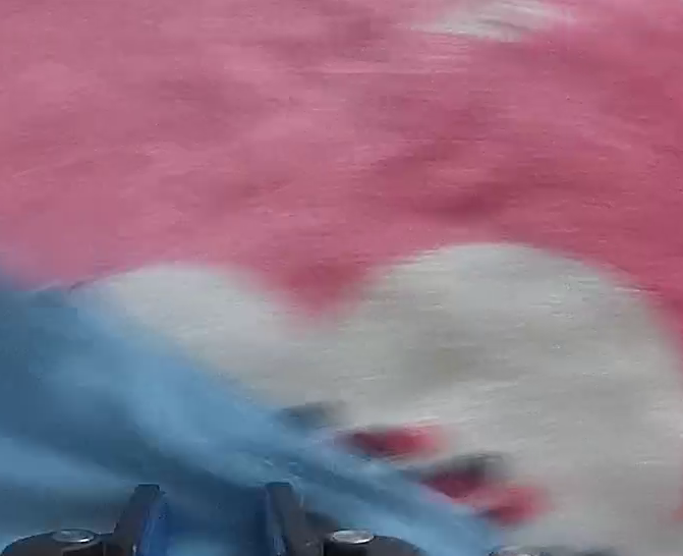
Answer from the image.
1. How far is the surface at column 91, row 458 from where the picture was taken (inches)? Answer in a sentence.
The range from the camera to the surface at column 91, row 458 is 6.6 inches.
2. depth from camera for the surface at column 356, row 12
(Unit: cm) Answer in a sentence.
The depth of the surface at column 356, row 12 is 28.8 centimeters.
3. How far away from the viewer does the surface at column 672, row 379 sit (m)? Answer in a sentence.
From the lens, the surface at column 672, row 379 is about 0.187 meters away.
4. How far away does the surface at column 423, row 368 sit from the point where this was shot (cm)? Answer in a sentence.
In this image, the depth of the surface at column 423, row 368 is roughly 19.0 centimeters.
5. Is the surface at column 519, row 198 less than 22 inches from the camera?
yes
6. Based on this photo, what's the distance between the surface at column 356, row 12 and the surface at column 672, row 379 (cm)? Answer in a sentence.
The straight-line distance between the surface at column 356, row 12 and the surface at column 672, row 379 is 18.3 centimeters.
